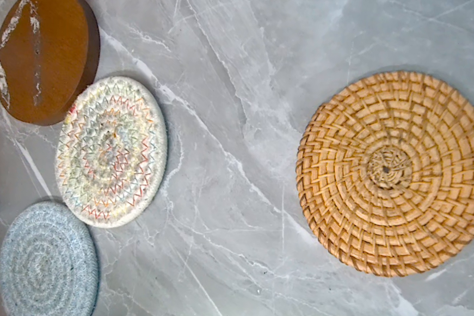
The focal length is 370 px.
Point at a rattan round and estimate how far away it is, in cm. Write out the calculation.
Position in the image: (394, 174)
Opposite edges: (337, 94), (456, 253)
Span in pixels = sqrt((456 - 337)^2 + (253 - 94)^2) = 199 px
Actual span ≈ 10.6 cm
Distance from the camera = focal length * actual span / span in pixels = 370 * 10.6 / 199 = 19.7 cm
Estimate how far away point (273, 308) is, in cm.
22.8
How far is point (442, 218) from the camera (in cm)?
19.4
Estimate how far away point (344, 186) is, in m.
0.21
